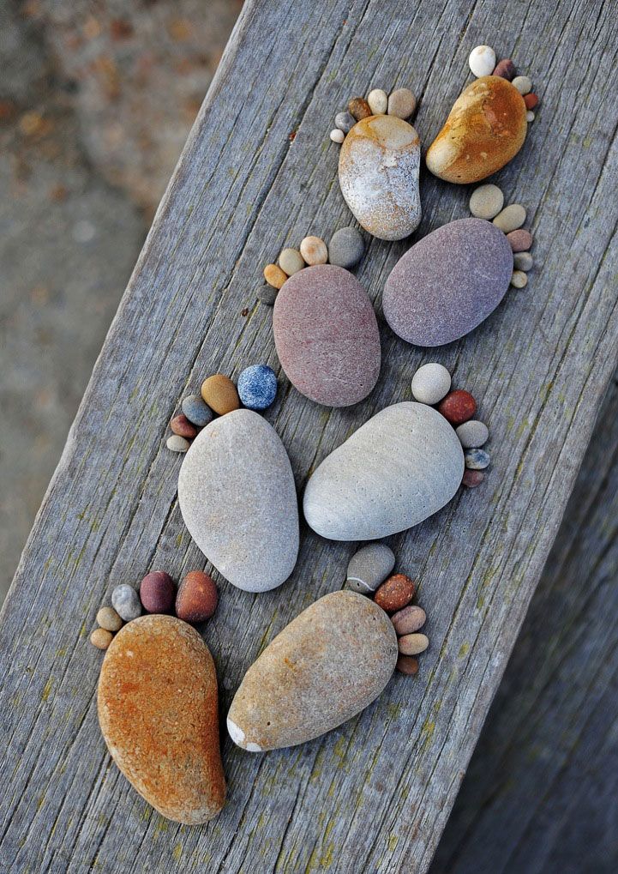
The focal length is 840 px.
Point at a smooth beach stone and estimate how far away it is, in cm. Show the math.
Position in the image: (163, 717)
Opposite edges: (142, 617), (188, 823)
Apparent size = √((188 - 142)² + (823 - 617)²) = 211 px
Physical size ≈ 8.1 cm
Distance from the camera = focal length · physical size / apparent size = 840 · 8.1 / 211 = 32.2 cm
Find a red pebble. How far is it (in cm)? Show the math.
Position in the image: (196, 597)
Opposite edges: (191, 623), (202, 570)
Apparent size = √((202 - 191)² + (623 - 570)²) = 54 px
Physical size ≈ 2.1 cm
Distance from the camera = focal length · physical size / apparent size = 840 · 2.1 / 54 = 32.7 cm
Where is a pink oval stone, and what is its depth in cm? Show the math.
Position in the image: (327, 335)
Opposite edges: (311, 268), (344, 406)
Apparent size = √((344 - 311)² + (406 - 268)²) = 142 px
Physical size ≈ 5.6 cm
Distance from the camera = focal length · physical size / apparent size = 840 · 5.6 / 142 = 33.1 cm
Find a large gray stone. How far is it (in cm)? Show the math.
Position in the image: (241, 501)
Opposite edges: (225, 415), (260, 590)
Apparent size = √((260 - 225)² + (590 - 415)²) = 178 px
Physical size ≈ 7.0 cm
Distance from the camera = focal length · physical size / apparent size = 840 · 7.0 / 178 = 33.0 cm
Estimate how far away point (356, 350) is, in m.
0.33
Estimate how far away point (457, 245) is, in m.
0.33
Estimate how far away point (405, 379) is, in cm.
34.5
